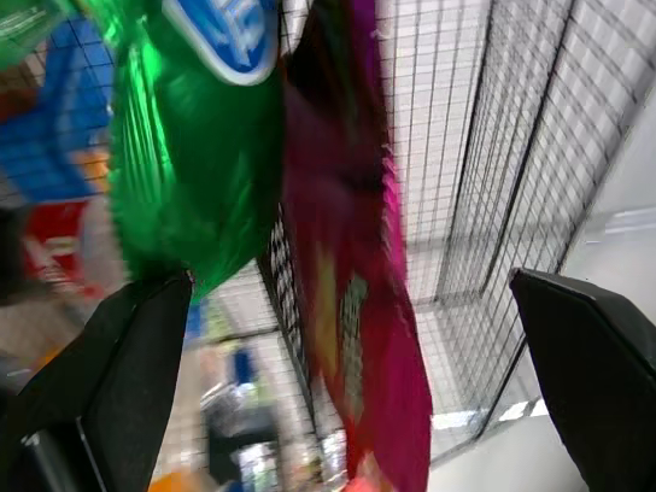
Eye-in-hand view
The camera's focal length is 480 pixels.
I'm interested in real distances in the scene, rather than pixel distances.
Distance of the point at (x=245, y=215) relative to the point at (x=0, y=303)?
251 millimeters
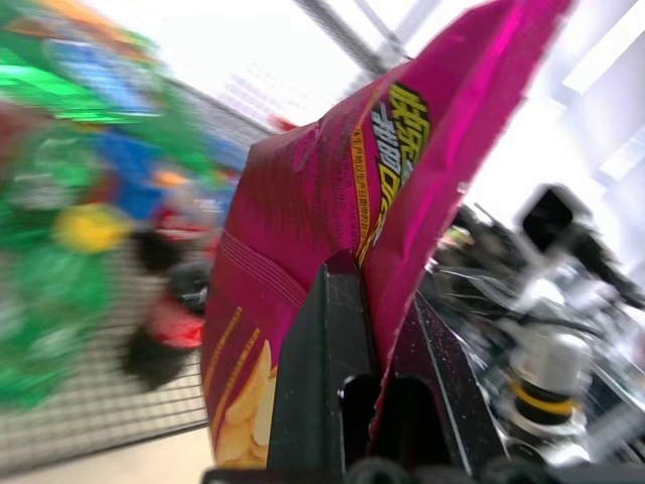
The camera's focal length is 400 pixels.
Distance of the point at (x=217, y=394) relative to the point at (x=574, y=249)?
240 millimeters
